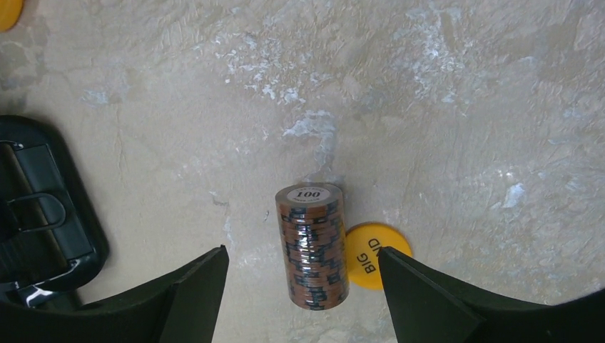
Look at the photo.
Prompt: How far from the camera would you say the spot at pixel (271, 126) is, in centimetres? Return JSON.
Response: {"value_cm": 19.9}

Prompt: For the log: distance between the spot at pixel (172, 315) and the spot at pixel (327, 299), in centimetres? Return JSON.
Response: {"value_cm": 11.8}

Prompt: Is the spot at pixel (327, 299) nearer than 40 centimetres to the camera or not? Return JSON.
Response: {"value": true}

